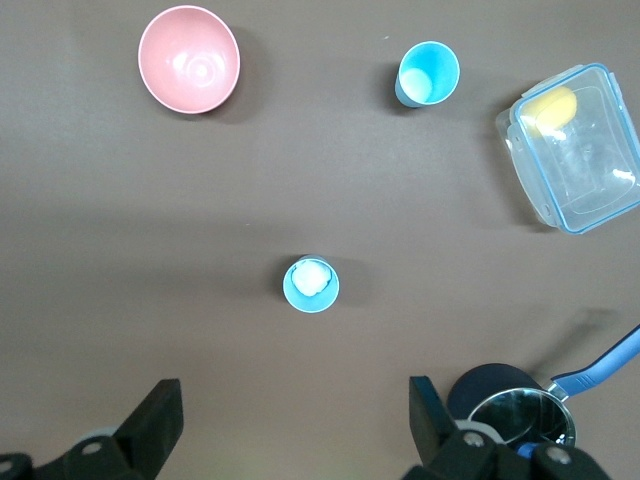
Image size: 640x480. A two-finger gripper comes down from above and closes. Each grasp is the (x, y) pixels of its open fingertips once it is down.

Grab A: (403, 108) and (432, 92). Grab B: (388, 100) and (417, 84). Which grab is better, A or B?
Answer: B

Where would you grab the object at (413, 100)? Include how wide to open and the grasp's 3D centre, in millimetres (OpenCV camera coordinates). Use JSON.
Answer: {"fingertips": [[395, 100], [412, 87]], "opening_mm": 28, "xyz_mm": [112, -202, 528]}

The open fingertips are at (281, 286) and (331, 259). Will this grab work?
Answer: Yes

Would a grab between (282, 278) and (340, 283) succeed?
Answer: Yes

